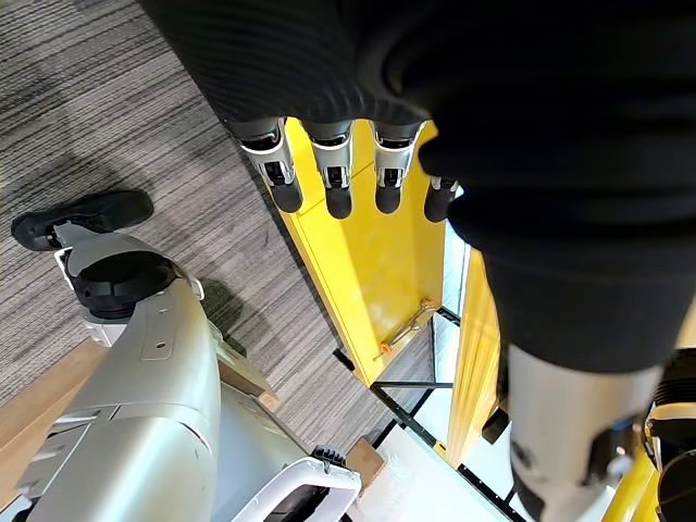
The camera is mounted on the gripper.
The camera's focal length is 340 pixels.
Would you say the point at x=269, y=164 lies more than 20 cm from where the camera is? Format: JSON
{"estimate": false}
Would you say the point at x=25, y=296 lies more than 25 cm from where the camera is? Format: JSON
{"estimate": true}
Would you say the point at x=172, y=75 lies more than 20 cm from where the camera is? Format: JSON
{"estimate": true}
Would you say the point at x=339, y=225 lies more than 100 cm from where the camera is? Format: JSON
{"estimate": false}
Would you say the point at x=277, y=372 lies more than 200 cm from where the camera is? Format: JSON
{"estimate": false}
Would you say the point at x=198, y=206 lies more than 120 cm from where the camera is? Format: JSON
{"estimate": false}
